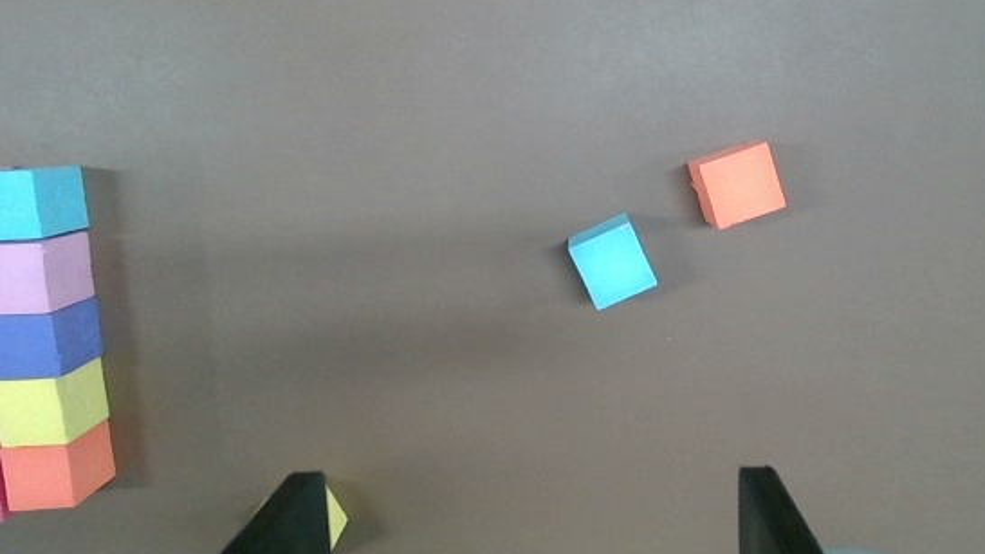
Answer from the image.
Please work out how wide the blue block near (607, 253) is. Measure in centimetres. 5.6 cm
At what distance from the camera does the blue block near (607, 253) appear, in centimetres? 60.5 cm
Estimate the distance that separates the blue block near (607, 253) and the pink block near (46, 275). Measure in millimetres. 490 mm
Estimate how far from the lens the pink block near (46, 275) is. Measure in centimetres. 60.3 cm
